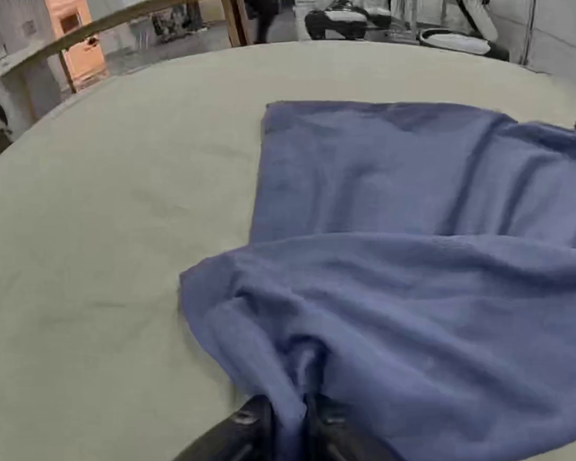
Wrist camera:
In this photo, of the surface at <282, 203> and the surface at <53, 393>, the one closer to the camera is the surface at <53, 393>.
In this photo, of the surface at <47, 445> and the surface at <107, 74>, the one closer to the camera is the surface at <47, 445>.
In this photo, of the surface at <208, 286> and the surface at <409, 162>, the one closer to the camera is the surface at <208, 286>.
Relative to the camera, the surface at <132, 335> sits at a depth of 150 mm.
The real-world distance between the surface at <47, 445> and the surface at <282, 203> is approximately 220 mm.
Between the surface at <409, 162> and the surface at <208, 286>, the distance is 187 mm.
